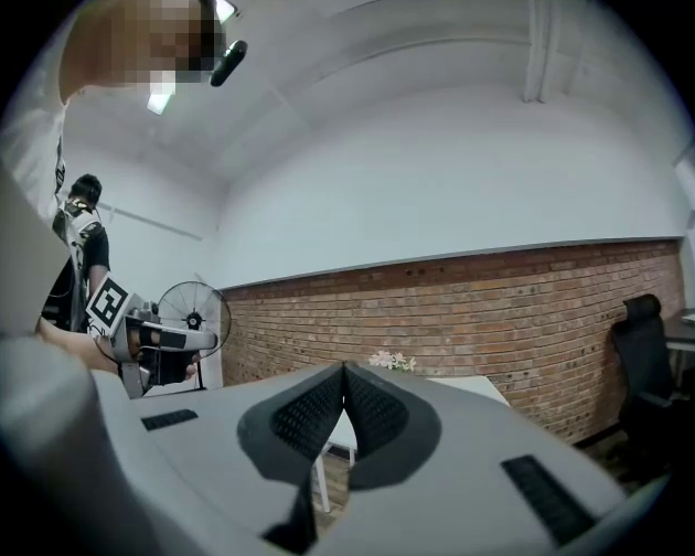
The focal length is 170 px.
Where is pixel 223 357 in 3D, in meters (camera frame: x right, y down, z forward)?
(-1.628, 1.047, 1.753)

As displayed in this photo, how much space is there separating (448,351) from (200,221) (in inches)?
121.90

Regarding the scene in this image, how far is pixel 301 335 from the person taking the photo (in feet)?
4.086

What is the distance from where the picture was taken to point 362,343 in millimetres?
1026

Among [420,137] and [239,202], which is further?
[239,202]

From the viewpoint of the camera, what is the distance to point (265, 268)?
137.0 centimetres

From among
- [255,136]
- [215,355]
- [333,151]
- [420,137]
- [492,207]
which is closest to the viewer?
[492,207]

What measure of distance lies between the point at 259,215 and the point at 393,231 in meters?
1.414

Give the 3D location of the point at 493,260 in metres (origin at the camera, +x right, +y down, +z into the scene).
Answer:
(0.832, -0.100, 0.771)

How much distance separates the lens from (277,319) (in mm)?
1397

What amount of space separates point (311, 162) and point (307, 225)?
71.1 centimetres

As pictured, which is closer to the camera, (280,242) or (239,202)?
(280,242)

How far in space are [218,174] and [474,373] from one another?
3.630 metres

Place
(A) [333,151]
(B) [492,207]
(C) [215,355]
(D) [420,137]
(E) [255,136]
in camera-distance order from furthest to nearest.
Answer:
(C) [215,355], (E) [255,136], (A) [333,151], (D) [420,137], (B) [492,207]

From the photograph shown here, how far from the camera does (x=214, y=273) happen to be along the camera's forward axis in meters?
1.880

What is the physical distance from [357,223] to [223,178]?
2556 millimetres

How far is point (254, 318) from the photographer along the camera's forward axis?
155.2cm

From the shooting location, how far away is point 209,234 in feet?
6.461

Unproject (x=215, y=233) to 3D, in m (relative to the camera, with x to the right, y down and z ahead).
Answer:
(-1.969, -0.677, 2.065)

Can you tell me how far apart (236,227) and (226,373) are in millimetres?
1865

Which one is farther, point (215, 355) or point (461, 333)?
point (215, 355)

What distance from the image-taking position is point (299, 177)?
1415 millimetres

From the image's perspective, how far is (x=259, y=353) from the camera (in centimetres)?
143.6
